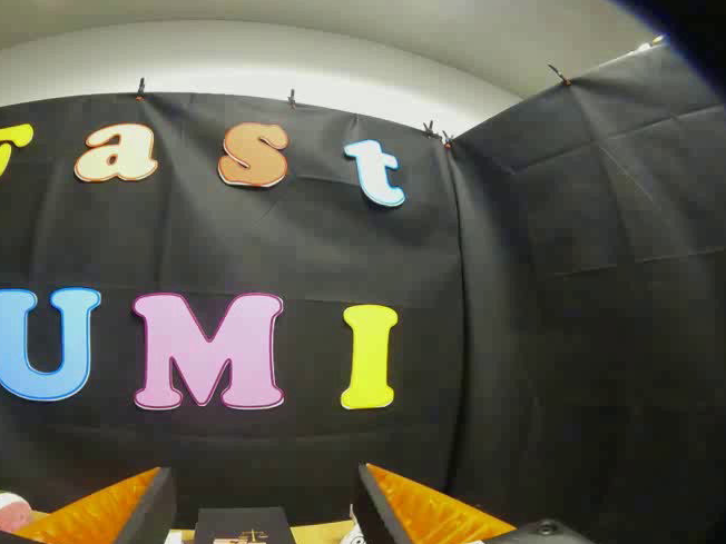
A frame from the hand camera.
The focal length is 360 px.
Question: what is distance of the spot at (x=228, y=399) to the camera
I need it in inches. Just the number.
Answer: 30.8

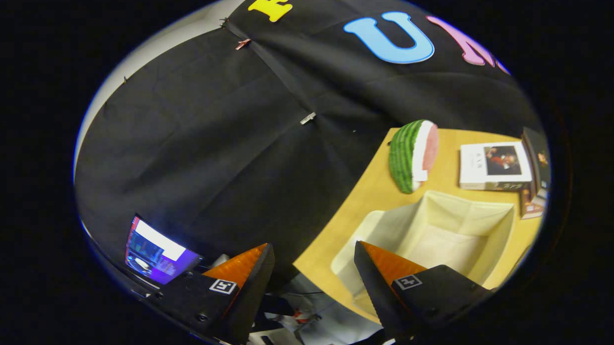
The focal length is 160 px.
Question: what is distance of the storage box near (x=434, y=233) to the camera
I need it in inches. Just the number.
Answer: 11.4

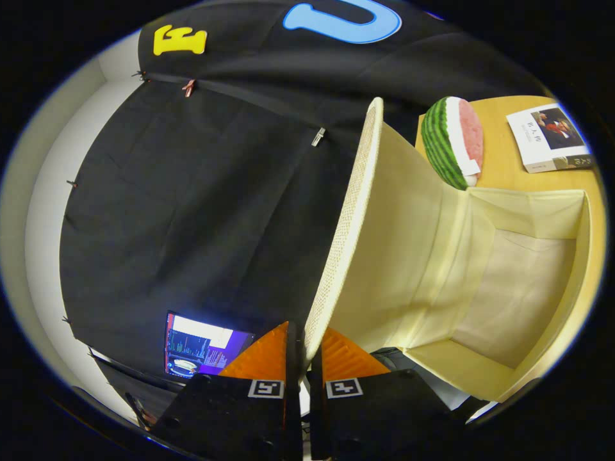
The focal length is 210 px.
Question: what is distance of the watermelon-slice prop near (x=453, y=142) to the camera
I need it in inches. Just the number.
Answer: 12.9

